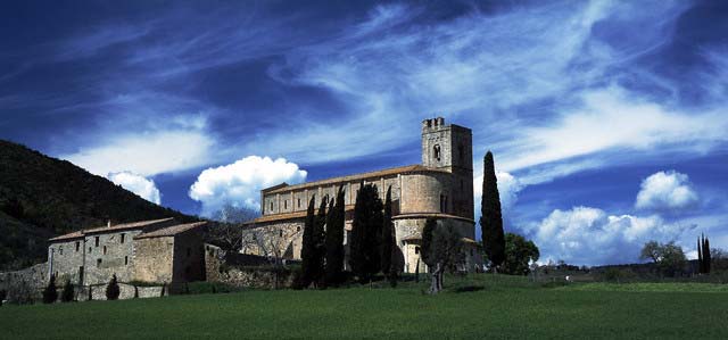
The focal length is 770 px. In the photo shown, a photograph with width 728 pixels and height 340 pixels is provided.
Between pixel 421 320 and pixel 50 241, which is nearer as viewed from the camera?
pixel 421 320

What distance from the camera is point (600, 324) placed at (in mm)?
29438

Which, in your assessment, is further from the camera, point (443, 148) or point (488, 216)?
point (443, 148)

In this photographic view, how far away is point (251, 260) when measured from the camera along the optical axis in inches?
2333

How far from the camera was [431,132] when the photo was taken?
78.1 m

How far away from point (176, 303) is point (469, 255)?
99.3 feet

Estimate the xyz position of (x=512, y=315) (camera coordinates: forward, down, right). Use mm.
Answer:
(33031, 6229, 6350)

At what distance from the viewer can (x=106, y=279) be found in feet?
198

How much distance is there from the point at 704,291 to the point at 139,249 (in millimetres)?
38879

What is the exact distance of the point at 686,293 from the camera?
40.4 m

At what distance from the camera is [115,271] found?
59.9 meters

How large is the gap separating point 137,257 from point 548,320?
36.3 meters

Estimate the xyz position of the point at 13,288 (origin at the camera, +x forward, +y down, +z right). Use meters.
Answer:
(59.47, 9.11, -27.03)

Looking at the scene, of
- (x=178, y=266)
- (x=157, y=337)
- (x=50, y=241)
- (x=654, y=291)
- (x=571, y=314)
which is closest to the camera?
(x=157, y=337)

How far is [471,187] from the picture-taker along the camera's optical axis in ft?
252

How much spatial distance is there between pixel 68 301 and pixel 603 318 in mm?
36880

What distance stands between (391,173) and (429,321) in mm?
41362

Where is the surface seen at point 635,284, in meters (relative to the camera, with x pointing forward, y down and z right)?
(46.78, 6.96, 16.44)

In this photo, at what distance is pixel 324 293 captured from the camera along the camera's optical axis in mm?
45750

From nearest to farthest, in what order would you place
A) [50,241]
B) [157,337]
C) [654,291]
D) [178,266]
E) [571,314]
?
[157,337]
[571,314]
[654,291]
[178,266]
[50,241]

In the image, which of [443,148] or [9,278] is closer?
[9,278]

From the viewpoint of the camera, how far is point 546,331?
2764 centimetres

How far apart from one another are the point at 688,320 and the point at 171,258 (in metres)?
37.1
